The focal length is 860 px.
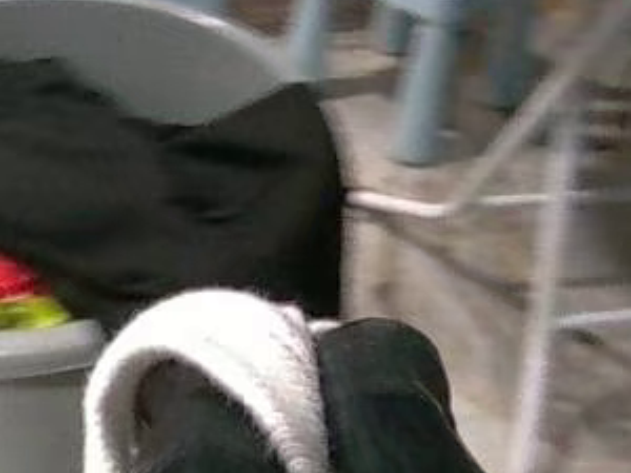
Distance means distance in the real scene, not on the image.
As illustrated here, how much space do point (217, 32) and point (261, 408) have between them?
1.542ft

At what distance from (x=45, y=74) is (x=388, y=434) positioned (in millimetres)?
486

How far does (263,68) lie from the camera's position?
0.501 meters

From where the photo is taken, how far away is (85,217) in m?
0.363

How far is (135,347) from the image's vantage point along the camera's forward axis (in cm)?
7.8

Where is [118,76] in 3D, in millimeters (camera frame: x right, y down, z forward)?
(-128, -104, 549)

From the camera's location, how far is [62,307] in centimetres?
35.9

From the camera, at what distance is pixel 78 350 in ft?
1.049

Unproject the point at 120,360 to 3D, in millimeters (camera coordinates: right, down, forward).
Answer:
(-19, 12, 79)

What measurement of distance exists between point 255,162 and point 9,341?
18.4cm

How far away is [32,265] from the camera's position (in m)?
0.366

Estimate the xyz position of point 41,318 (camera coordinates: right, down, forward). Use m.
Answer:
(-0.121, 0.036, 0.360)

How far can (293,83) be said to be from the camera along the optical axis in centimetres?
48.1

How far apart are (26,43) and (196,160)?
156mm

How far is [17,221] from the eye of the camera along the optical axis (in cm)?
36.6

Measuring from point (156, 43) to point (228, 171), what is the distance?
12.4cm

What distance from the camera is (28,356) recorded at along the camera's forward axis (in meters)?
0.310
